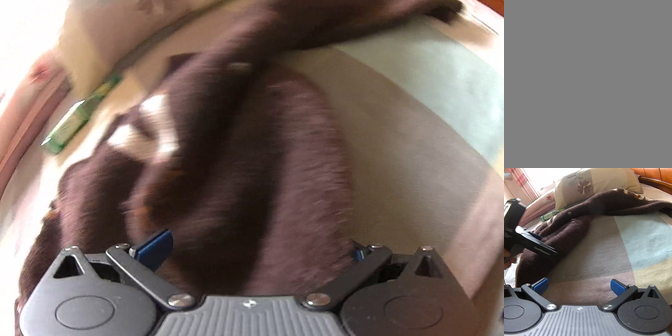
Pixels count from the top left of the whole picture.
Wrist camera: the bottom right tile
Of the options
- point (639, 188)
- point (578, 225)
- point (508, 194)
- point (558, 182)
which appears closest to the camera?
point (578, 225)

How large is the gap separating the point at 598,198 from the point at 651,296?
373 mm

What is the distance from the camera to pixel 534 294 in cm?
6.6

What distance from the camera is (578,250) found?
301 mm

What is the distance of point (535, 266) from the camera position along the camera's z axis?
0.774ft

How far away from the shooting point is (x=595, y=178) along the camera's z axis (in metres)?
0.51

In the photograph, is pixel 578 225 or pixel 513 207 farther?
pixel 578 225

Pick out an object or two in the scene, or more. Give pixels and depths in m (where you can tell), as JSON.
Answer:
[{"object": "bed sheet", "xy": [647, 240], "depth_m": 0.230}, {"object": "floral pillow", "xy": [589, 185], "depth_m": 0.541}, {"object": "green tube", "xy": [552, 215]}, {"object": "dark brown sweater", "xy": [570, 230], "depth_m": 0.281}]

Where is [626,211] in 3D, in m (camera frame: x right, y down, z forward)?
(0.152, -0.159, 0.341)

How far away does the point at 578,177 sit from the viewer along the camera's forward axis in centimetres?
53.1

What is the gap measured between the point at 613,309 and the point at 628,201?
16.21 inches

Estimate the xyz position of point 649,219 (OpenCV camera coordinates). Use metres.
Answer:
(0.219, -0.116, 0.283)

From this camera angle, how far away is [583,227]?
308mm

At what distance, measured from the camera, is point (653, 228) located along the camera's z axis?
24.9 cm

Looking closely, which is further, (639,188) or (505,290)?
(639,188)

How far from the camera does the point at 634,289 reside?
0.261 ft

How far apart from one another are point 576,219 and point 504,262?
26.4 cm

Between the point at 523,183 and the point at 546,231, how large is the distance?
8.457 ft
